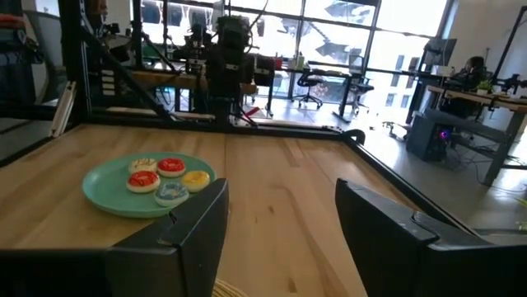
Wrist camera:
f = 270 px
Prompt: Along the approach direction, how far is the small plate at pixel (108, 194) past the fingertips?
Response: Roughly 9.9in ahead of the tips.

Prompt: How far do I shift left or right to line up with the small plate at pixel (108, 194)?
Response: 9.5in left, more or less.

